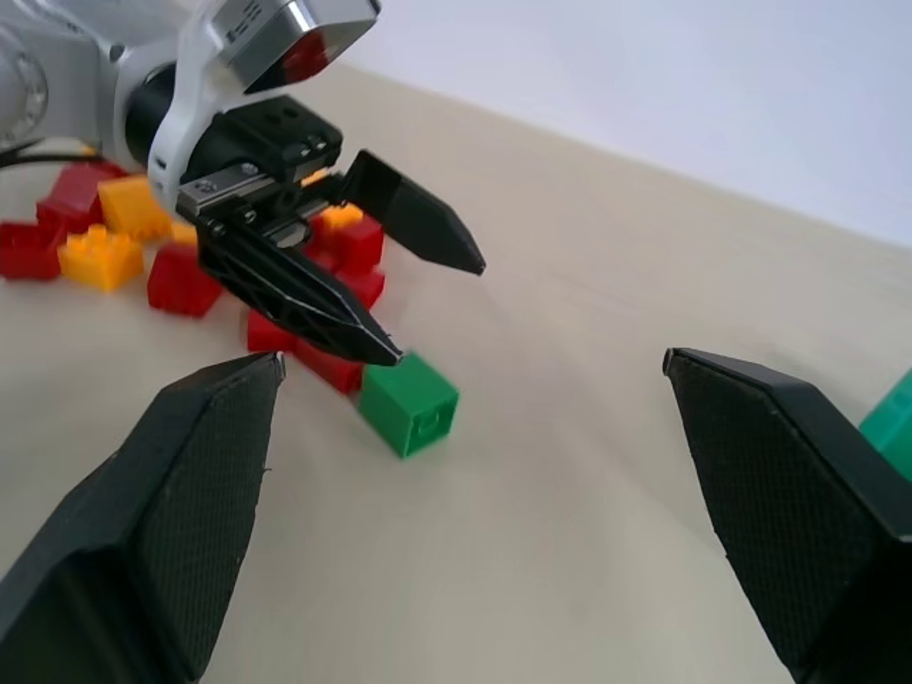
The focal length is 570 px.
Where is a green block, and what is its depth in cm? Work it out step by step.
Location: (406, 399)
Opposite edges: (376, 430), (435, 371)
Span in pixels = √((435 - 376)² + (430 - 371)²) = 83 px
Physical span ≈ 4.0 cm
Depth = focal length × physical span / span in pixels = 570 × 4.0 / 83 = 27.5 cm
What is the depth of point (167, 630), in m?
0.061
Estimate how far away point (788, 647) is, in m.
0.069
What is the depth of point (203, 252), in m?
0.206
